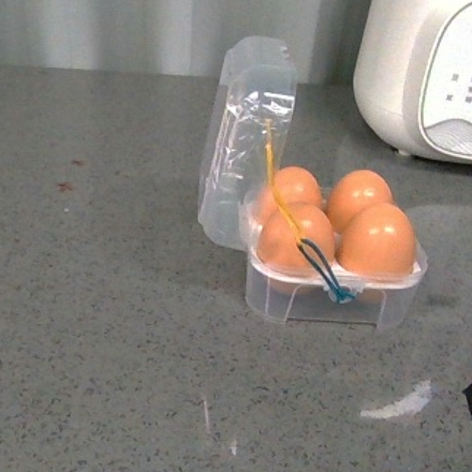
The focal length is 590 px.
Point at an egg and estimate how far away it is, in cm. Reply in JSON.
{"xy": [377, 241], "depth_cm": 31.2}
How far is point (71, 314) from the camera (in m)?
0.33
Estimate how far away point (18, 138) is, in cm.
54.5
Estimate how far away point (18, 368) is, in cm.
29.0
